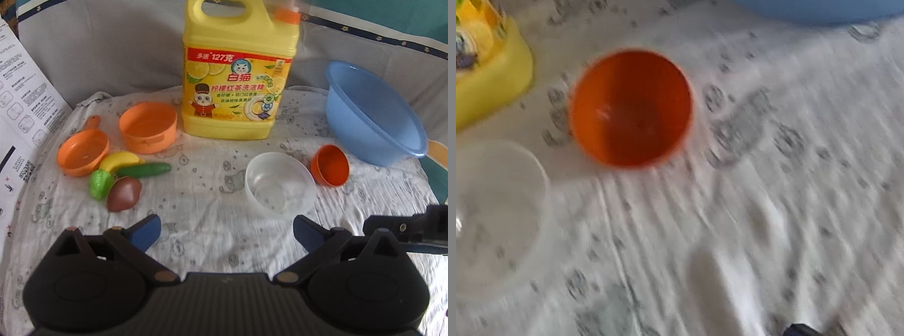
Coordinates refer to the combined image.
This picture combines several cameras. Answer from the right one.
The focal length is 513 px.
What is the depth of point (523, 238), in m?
0.293
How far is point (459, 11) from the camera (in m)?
0.290
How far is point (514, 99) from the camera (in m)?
0.352
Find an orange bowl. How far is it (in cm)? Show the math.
Position in the image: (629, 108)
Endpoints: (569, 104), (692, 114)
Size in pixels = sqrt((692 - 569)^2 + (114 - 104)^2) = 123 px
Physical size: about 6.6 cm
Distance from the camera = focal length * physical size / size in pixels = 513 * 6.6 / 123 = 27.5 cm
